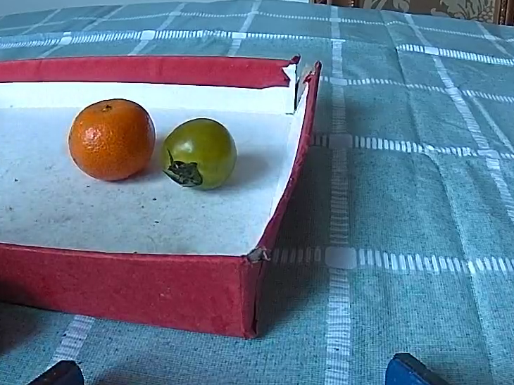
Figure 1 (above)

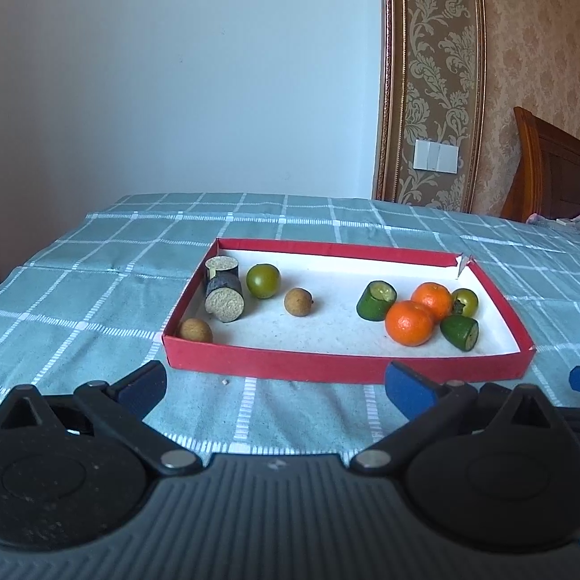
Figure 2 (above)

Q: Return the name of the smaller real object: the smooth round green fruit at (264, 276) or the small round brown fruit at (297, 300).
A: The small round brown fruit.
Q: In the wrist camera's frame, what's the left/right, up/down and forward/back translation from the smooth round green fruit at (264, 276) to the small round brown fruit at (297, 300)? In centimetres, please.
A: 3.0 cm to the right, 2.2 cm down and 2.1 cm back.
